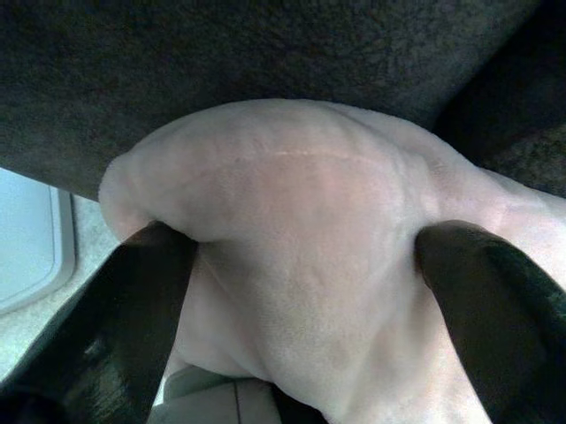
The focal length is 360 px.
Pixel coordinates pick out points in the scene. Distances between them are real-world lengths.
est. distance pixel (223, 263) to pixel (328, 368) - 0.041 m
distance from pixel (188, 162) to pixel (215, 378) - 0.080 m
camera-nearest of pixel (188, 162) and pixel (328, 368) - pixel (188, 162)
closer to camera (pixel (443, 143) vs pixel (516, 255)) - pixel (516, 255)
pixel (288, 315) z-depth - 0.087 m
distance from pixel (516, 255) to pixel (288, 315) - 0.051 m
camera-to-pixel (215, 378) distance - 0.118 m
